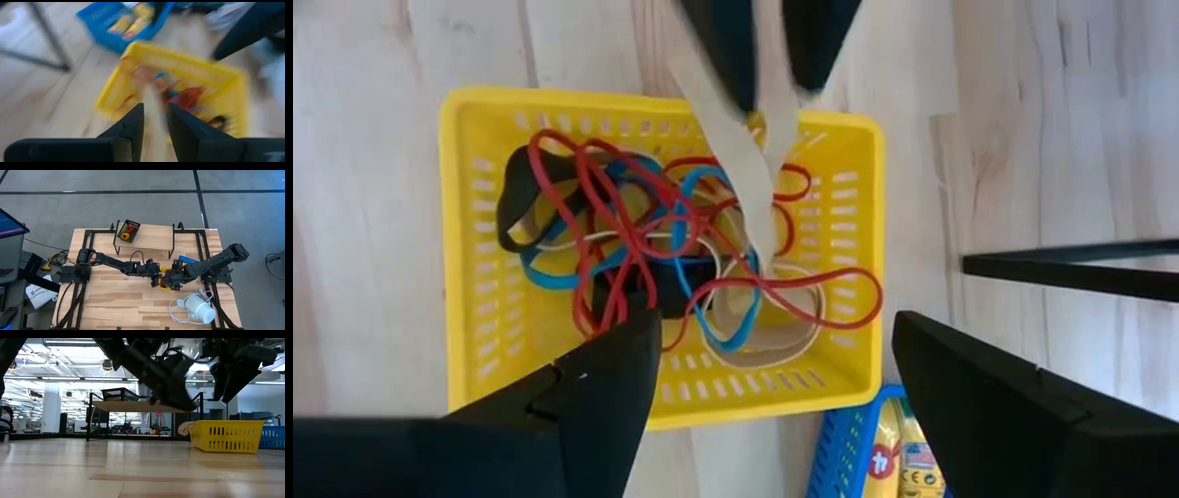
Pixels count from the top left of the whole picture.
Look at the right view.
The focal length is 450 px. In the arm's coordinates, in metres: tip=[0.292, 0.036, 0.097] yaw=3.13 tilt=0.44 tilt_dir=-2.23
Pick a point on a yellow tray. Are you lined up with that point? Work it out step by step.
Yellow tray: pixel (868, 263)
Going straight down, the gripper lands at: (707, 291)
Gap right in the image ≈ 0.062 m
Gap up in the image ≈ 0.013 m
Image right, in the arm's axes = (cos(yaw), sin(yaw)) = (cos(3.13), sin(3.13)) = (-1.000, 0.012)
Image up, in the arm's axes = (-sin(yaw), cos(yaw)) = (-0.012, -1.000)
Move = gap right * image right + gap up * image up = 0.062 * (-1.000, 0.012) + 0.013 * (-0.012, -1.000) = (-0.062, -0.012) m
Target = tip + move = (0.292, 0.036) + (-0.062, -0.012) = (0.230, 0.024) m
Distance to move = sqrt((-0.062)^2 + (-0.012)^2) = 0.063 m
Lined up (within 0.02 m)? 0.063 >= 0.02, so no
